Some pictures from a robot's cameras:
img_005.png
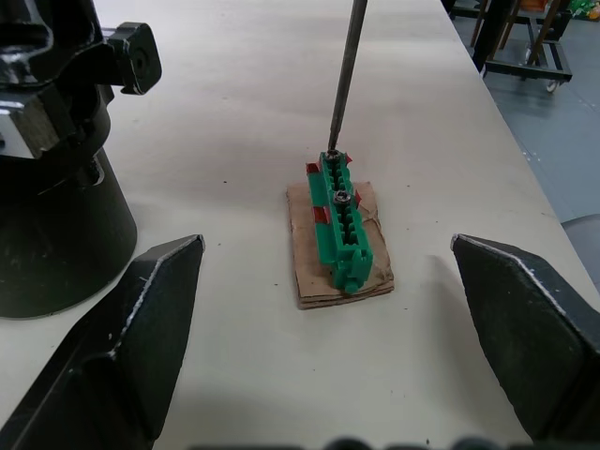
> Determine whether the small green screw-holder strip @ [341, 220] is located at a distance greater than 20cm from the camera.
no
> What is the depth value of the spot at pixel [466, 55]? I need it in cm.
22.8cm
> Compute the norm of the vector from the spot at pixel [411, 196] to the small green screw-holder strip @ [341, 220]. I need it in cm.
3.8cm
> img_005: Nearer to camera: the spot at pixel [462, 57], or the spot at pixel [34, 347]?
the spot at pixel [34, 347]
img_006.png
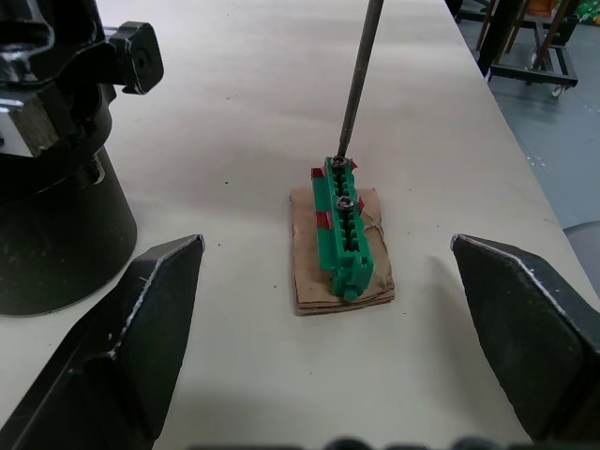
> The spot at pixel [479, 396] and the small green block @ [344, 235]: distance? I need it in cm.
4.9cm
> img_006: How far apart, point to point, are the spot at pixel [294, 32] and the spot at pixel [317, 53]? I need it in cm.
3.9cm
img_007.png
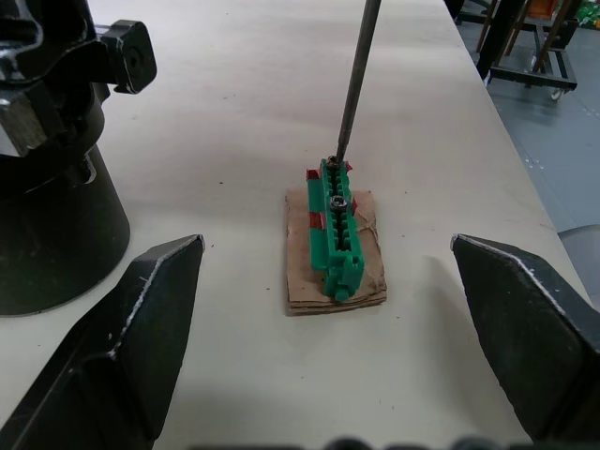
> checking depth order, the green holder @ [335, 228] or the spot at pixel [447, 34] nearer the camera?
the green holder @ [335, 228]
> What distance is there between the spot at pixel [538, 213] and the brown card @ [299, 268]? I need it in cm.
9.0cm
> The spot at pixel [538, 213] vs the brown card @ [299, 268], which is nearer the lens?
the brown card @ [299, 268]
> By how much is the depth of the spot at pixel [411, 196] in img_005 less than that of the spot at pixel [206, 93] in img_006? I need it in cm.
5.5cm
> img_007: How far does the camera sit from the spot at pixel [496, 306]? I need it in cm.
7.9cm
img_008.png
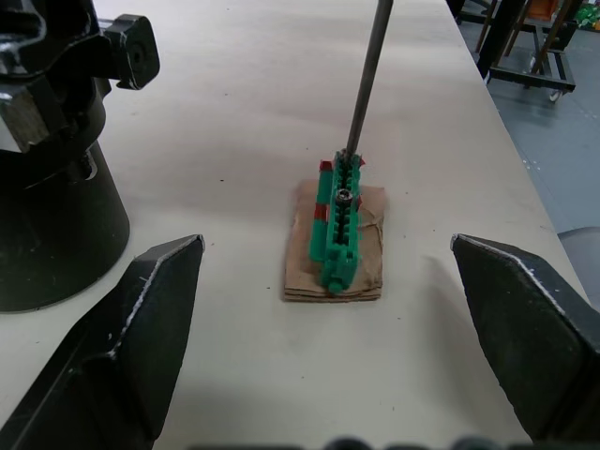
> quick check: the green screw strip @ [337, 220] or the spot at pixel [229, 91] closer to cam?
the green screw strip @ [337, 220]
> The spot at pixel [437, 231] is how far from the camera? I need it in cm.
12.1cm
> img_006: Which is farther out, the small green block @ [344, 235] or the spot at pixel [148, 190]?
the spot at pixel [148, 190]
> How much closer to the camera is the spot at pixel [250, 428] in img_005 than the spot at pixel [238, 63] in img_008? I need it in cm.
13.1cm
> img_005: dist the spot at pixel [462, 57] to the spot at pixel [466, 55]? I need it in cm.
0.5cm
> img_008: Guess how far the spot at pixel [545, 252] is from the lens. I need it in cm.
11.7cm
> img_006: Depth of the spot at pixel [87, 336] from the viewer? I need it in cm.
5.9cm
